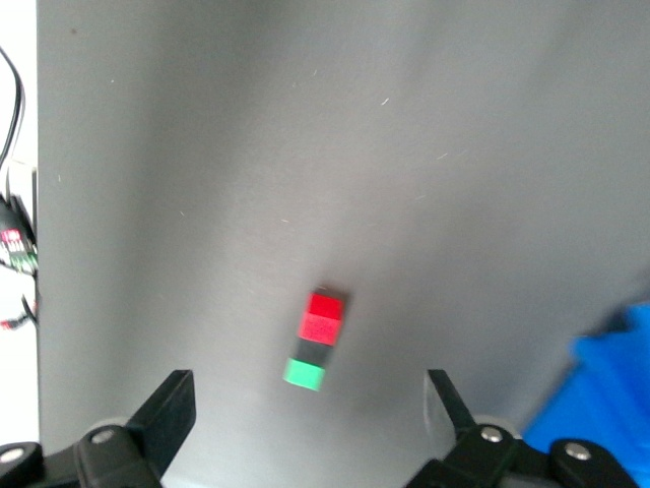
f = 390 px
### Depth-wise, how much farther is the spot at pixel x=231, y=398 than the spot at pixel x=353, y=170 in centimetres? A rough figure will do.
12 cm

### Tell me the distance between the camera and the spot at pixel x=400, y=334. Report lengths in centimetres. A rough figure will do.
43 cm

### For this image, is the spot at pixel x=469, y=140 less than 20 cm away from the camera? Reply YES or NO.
NO

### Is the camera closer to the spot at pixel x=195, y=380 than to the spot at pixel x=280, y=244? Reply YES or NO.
NO

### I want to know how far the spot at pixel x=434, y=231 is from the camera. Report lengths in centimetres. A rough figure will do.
38 cm

